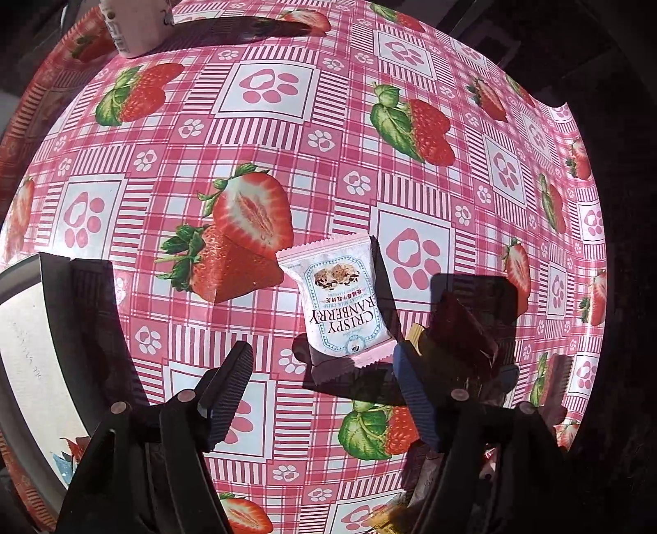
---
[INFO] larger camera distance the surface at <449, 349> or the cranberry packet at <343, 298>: surface at <449, 349>
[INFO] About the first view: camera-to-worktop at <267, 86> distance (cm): 14.0
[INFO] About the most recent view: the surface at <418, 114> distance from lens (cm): 16.9
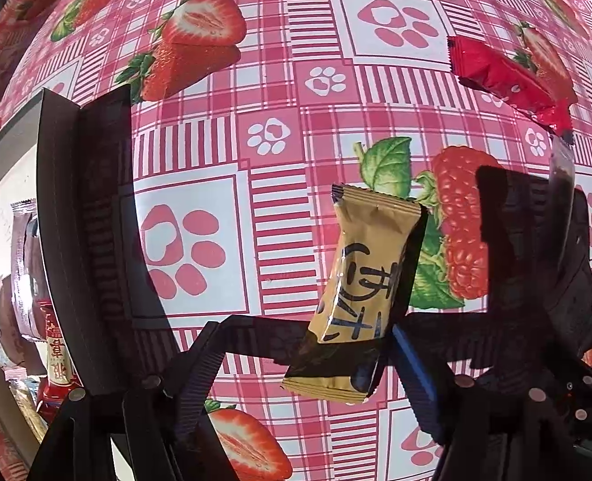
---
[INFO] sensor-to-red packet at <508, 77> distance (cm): 10.2
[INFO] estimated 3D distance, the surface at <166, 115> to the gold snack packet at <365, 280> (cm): 12.4
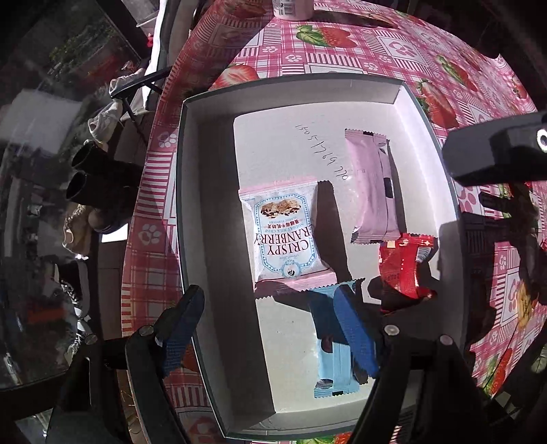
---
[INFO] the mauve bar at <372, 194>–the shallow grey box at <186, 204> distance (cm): 12.5
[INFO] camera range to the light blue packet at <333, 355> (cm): 11.8
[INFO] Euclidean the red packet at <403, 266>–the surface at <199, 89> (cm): 24.1
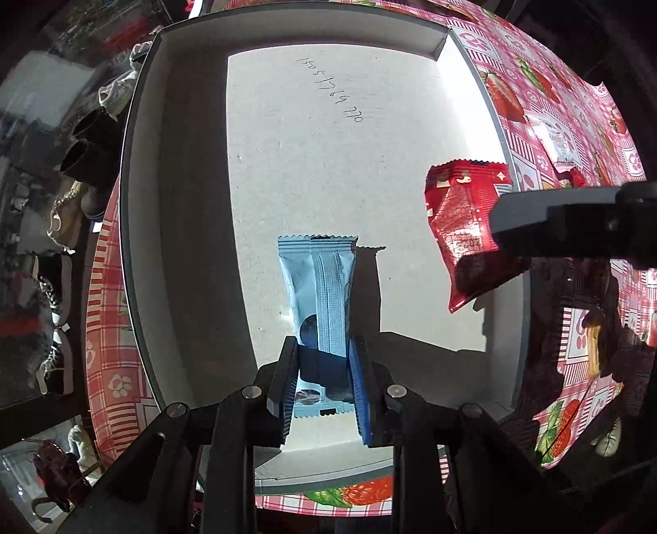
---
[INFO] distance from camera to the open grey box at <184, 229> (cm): 12.1
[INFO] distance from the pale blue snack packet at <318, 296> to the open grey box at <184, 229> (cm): 8.2
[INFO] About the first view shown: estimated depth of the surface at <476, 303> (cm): 17.1
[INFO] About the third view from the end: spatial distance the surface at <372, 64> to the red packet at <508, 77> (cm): 8.2
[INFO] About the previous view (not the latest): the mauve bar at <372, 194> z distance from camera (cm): 12.7
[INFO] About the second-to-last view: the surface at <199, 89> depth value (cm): 17.3
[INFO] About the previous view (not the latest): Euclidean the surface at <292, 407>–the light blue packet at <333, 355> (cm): 6.6
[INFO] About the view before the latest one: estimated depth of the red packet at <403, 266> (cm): 11.9
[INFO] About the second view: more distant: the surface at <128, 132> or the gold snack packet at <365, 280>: surface at <128, 132>
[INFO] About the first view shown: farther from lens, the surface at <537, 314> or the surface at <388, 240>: surface at <537, 314>
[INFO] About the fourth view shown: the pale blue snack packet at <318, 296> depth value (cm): 10.6
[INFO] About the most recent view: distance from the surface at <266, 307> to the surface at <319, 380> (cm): 4.6
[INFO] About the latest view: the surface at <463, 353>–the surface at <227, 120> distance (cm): 20.8
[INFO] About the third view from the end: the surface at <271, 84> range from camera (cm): 12.1
